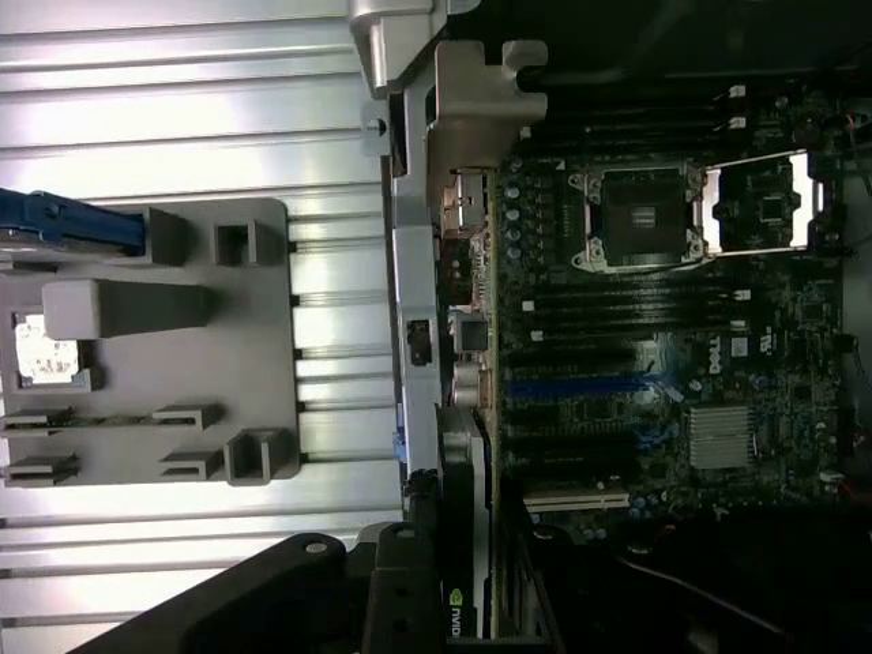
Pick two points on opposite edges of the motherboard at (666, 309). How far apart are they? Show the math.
True span ~ 24.9 cm
Endpoints: (664, 167), (670, 514)
Span in pixels = sqrt((670 - 664)**2 + (514 - 167)**2) = 347 px
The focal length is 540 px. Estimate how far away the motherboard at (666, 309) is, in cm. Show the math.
Depth = focal length * true span / span in pixels = 540 * 24.9 / 347 = 38.7 cm
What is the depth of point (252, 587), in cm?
8.6
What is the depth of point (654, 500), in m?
0.387
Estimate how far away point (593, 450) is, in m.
0.385
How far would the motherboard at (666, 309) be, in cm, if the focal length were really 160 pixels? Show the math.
Depth = focal length * true span / span in pixels = 160 * 24.9 / 347 = 11.5 cm
